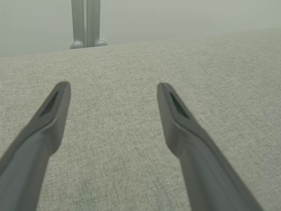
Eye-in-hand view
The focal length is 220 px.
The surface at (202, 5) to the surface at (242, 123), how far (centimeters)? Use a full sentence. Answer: Measured point to point, the surface at (202, 5) and the surface at (242, 123) are 58.5cm apart.
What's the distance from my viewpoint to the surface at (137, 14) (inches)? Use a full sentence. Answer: The distance between the lens and the surface at (137, 14) is 24.0in.
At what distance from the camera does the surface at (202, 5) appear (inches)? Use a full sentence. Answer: Seen from the camera, the surface at (202, 5) lies at a depth of 26.9in.
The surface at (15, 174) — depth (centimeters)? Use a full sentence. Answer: The z-distance from the camera to the surface at (15, 174) is 6.1cm.
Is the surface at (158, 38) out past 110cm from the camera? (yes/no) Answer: No.
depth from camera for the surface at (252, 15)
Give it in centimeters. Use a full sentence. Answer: From the lens, the surface at (252, 15) is about 80.3cm away.
